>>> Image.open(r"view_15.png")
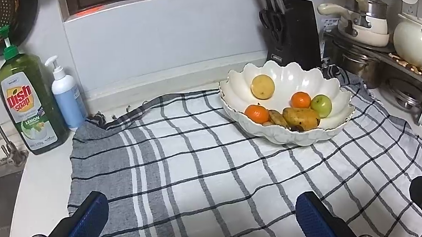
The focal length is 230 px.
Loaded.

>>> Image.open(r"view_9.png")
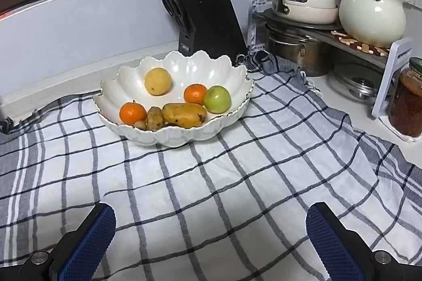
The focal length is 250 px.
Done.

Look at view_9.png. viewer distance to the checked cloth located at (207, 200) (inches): 13
